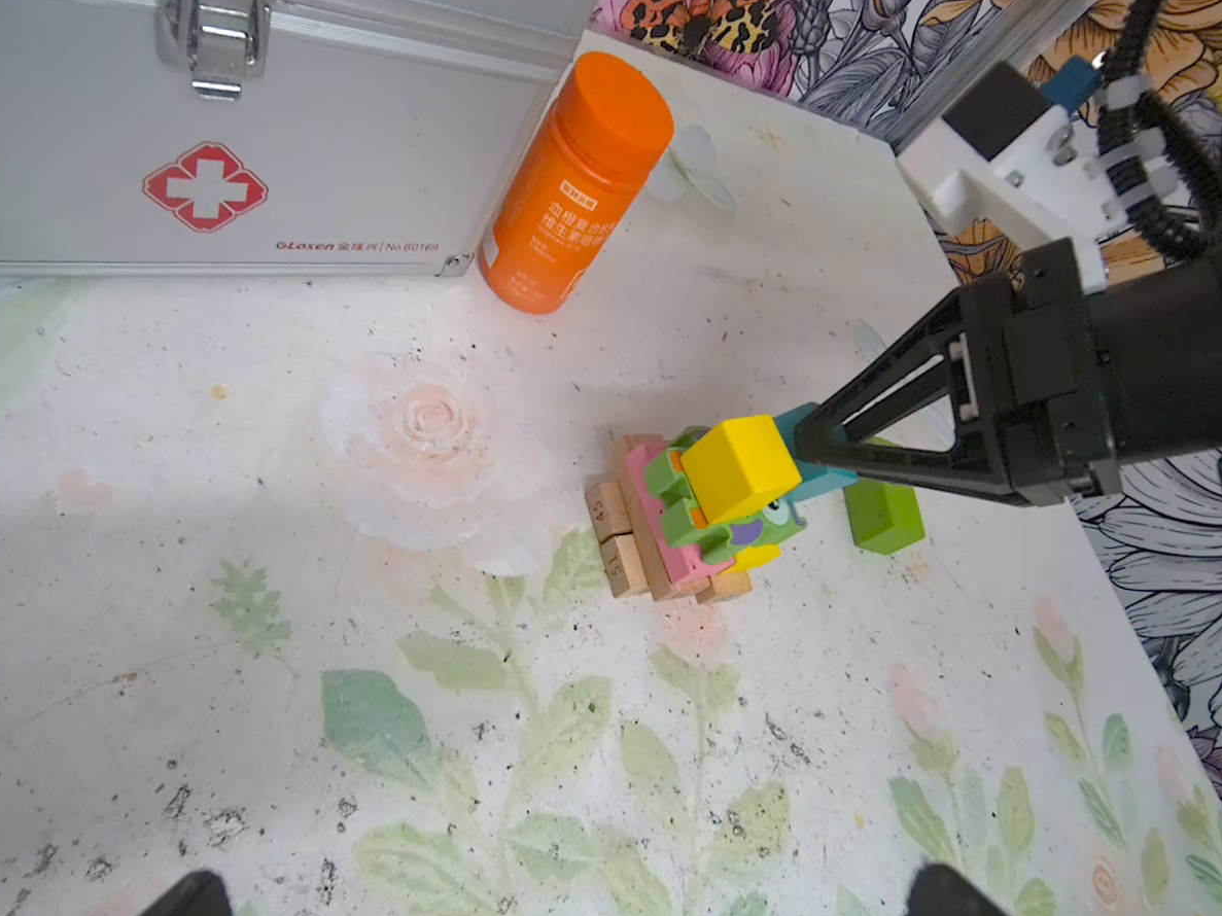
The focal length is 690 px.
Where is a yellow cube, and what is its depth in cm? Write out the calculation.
Position in the image: (738, 465)
Opposite edges: (693, 490), (785, 444)
Size in pixels = sqrt((785 - 693)^2 + (490 - 444)^2) = 103 px
Physical size ≈ 4.1 cm
Depth = focal length * physical size / size in pixels = 690 * 4.1 / 103 = 27.5 cm
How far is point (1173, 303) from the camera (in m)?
0.21
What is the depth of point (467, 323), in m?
0.35
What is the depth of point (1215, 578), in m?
0.58
